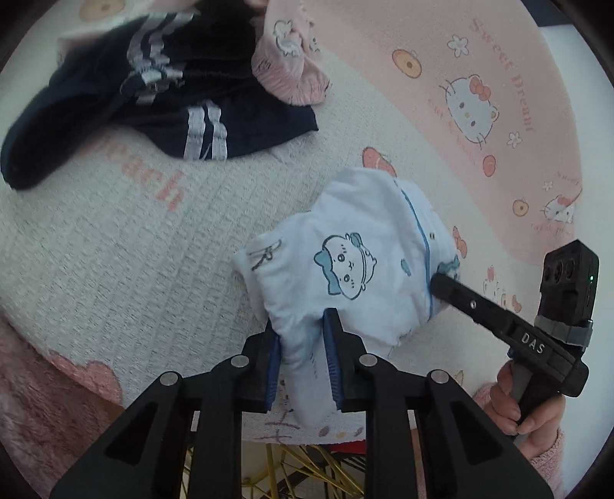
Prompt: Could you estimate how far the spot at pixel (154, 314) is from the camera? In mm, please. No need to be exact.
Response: 100 millimetres

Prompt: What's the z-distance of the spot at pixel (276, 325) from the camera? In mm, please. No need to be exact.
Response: 103 millimetres

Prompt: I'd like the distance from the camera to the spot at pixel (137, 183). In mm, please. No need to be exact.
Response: 100 millimetres

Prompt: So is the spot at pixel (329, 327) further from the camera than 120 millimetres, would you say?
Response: no

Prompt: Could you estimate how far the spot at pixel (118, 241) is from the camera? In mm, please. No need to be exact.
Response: 93 millimetres

